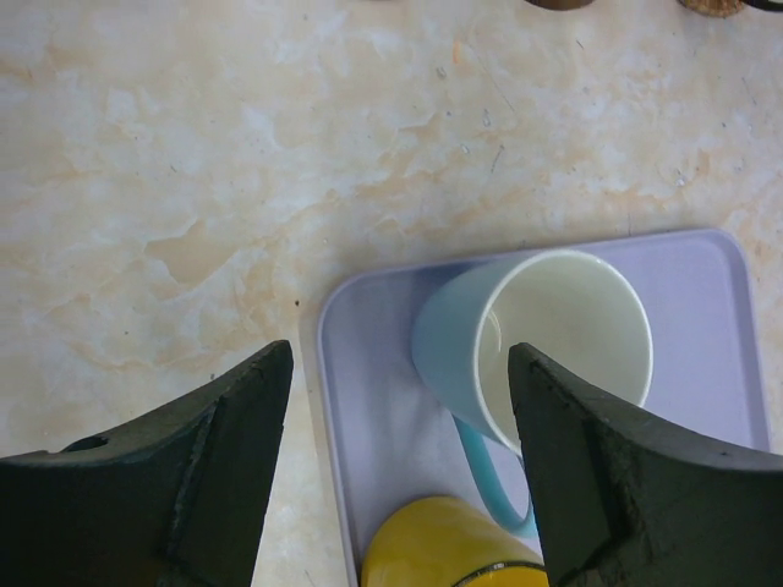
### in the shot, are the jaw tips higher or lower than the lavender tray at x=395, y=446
higher

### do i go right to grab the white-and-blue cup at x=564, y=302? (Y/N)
Y

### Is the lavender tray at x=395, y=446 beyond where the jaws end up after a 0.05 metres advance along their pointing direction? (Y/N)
N

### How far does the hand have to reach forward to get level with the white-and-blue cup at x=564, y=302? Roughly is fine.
approx. 6 centimetres

